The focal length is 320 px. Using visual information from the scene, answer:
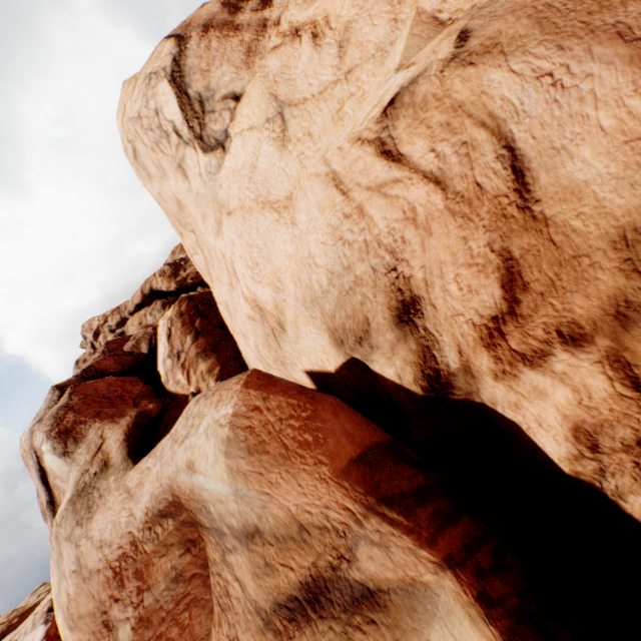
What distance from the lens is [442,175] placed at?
11.1ft

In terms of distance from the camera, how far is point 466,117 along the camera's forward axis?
10.6 ft

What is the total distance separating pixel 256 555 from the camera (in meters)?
3.68

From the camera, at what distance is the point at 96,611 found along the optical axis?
451 cm

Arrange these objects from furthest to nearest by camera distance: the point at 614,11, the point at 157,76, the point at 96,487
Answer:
the point at 157,76, the point at 96,487, the point at 614,11

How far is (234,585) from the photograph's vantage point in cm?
397

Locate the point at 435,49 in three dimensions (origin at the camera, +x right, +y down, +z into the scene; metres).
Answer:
(1.32, -3.13, 3.70)

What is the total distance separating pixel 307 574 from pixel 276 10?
9.89 m

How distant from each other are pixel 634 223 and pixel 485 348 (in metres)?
1.56

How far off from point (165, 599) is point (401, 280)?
523 cm

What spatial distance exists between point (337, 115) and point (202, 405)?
15.5ft

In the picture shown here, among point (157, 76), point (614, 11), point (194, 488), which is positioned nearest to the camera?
point (614, 11)

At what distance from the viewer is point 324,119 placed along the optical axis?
203 inches

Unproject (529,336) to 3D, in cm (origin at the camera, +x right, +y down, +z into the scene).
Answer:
(194, 14, 297)

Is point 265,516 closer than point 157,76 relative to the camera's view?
Yes

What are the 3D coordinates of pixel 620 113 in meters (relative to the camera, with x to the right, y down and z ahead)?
(2.46, -1.70, 2.63)

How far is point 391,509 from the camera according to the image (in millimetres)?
3109

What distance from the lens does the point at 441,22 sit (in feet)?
13.8

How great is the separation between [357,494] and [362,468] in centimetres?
24

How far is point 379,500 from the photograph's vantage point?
314 centimetres

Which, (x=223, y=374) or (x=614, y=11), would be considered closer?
(x=614, y=11)

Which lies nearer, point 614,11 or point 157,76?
point 614,11

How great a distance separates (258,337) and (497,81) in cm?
469
